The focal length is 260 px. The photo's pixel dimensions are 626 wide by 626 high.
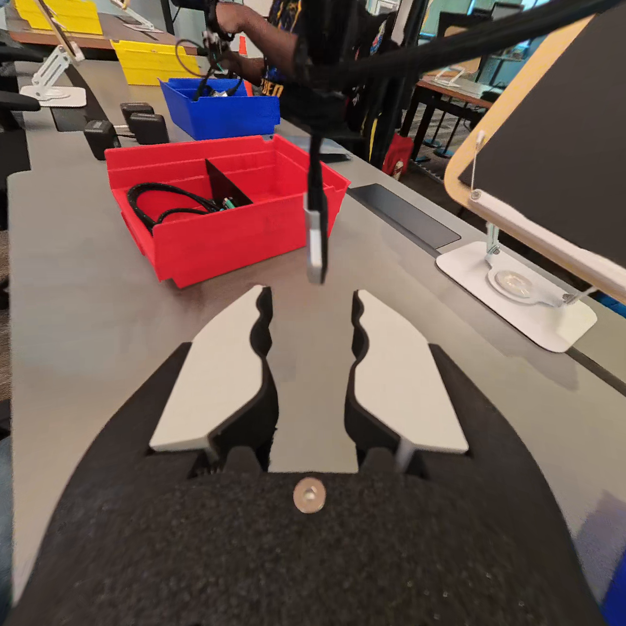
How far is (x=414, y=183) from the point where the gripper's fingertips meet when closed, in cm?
278.5

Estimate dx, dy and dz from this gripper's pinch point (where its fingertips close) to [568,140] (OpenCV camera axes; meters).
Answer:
(0.291, -0.186, 0.156)

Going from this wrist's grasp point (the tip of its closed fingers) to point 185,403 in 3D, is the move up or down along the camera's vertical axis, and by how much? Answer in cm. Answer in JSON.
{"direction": "down", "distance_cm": 3.4}

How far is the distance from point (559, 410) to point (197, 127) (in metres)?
0.98

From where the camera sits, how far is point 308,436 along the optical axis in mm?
253

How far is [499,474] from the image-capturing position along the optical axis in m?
0.06

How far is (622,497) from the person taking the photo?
0.25 m

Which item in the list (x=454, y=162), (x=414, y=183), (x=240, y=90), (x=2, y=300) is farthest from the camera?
(x=414, y=183)

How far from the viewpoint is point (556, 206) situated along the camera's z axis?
0.990ft

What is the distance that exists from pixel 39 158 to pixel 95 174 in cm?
18.5

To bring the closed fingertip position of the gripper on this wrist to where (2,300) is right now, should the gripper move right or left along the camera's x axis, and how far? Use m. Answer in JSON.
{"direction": "left", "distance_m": 1.215}

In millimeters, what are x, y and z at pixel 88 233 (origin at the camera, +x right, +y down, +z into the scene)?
(-342, -120, 400)

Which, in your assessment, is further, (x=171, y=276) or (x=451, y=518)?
(x=171, y=276)

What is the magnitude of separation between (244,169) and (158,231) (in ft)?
0.95

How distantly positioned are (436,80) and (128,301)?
9.289 ft

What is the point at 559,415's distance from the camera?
0.30 m

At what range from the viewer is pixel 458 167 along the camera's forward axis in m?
0.38

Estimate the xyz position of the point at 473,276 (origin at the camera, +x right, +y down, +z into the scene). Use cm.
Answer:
(27.5, -6.2, 45.0)

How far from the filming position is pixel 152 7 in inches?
126.44

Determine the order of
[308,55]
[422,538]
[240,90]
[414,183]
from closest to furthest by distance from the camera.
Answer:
[422,538] → [308,55] → [240,90] → [414,183]

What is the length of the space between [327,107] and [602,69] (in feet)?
3.29

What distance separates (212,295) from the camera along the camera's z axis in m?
0.35

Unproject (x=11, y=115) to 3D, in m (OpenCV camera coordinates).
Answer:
(-0.853, -0.560, 0.743)

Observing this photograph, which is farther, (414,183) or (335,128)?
(414,183)

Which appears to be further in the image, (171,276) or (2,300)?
(2,300)

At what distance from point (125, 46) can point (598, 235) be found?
165.9 cm

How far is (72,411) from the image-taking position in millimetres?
241
